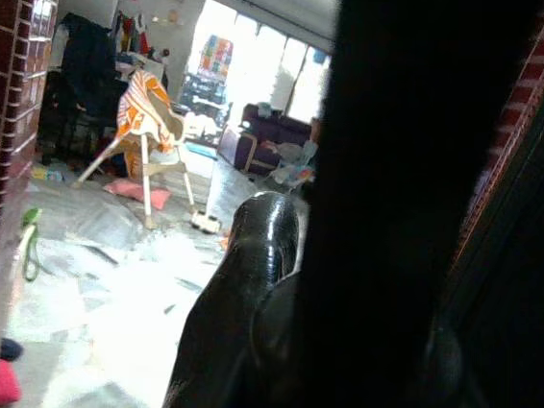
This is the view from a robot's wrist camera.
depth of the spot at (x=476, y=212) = 85 cm
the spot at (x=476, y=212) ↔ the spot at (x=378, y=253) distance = 90 cm
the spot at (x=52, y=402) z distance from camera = 105 cm
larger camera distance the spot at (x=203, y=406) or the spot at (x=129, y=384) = the spot at (x=129, y=384)
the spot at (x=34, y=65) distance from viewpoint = 51 cm
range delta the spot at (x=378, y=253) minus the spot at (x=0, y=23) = -39 cm
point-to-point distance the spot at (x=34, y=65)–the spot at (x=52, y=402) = 94 cm
